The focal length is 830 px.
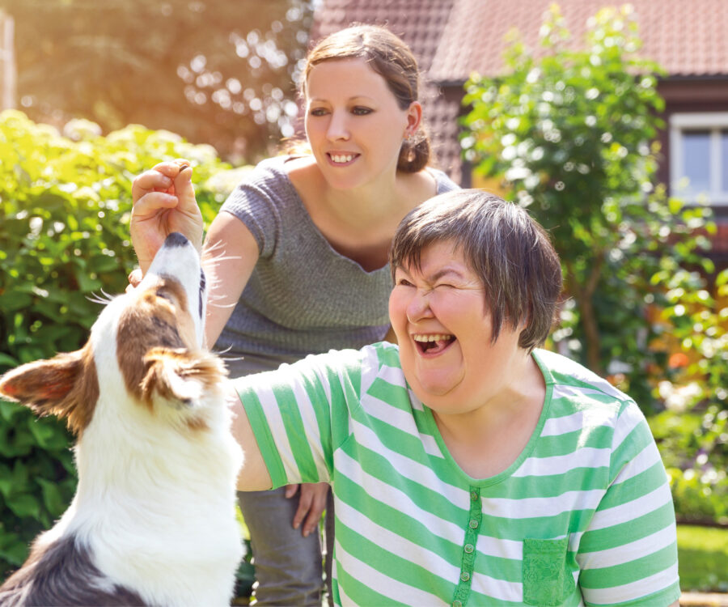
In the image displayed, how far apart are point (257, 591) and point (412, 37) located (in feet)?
42.5

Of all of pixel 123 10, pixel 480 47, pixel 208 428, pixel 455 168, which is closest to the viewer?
pixel 208 428

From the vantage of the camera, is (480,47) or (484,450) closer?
(484,450)

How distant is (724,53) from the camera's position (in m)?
13.8

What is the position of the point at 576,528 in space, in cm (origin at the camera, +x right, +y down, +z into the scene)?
(52, 55, 203)

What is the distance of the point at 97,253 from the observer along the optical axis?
3504 mm

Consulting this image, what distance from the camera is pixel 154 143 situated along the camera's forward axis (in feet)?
13.7

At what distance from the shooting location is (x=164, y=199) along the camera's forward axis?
235cm

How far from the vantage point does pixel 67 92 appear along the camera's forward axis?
24.2 metres

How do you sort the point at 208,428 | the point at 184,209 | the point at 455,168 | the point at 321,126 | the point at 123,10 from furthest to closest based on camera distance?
the point at 123,10 > the point at 455,168 > the point at 321,126 > the point at 184,209 > the point at 208,428

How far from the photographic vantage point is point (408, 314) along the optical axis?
2025 mm

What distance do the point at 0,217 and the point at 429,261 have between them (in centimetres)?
220

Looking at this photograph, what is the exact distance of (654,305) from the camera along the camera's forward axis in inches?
256

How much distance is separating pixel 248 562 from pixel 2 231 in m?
1.87

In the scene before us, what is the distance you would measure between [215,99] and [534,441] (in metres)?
26.0

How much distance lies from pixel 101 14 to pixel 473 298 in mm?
25880

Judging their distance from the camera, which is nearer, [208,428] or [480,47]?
[208,428]

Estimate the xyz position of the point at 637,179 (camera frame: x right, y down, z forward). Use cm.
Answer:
(210, -95, 639)

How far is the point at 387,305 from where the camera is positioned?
3.24 meters

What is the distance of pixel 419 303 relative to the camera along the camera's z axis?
6.61ft

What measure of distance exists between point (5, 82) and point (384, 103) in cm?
913

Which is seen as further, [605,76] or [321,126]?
[605,76]

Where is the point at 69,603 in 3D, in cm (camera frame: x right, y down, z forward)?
(-65, 67, 185)
